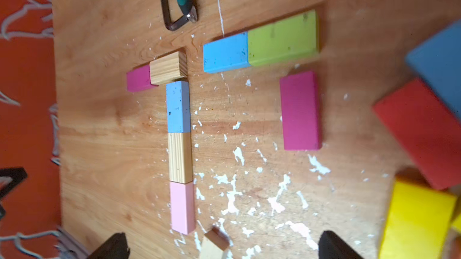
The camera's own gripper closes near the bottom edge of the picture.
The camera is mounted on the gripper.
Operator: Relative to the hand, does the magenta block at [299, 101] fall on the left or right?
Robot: I'd say right.
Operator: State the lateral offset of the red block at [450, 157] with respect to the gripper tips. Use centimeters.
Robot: 13.3 cm to the right, roughly.
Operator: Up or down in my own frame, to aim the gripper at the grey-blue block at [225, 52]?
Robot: The gripper should go up.
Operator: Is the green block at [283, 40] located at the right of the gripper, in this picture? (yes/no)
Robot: Yes.
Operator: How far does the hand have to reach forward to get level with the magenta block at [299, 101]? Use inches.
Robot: It's 3.9 in.
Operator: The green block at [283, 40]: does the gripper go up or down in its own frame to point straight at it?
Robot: In the tool frame, the vertical direction toward the green block at [283, 40] is up.
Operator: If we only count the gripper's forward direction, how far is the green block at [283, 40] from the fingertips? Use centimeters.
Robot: Estimated 12.8 cm.
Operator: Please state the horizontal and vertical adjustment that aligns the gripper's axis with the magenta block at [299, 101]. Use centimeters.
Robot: Go 6.2 cm to the right and 3.1 cm up.
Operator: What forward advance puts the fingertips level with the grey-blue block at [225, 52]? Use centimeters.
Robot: Looks like 16.2 cm.
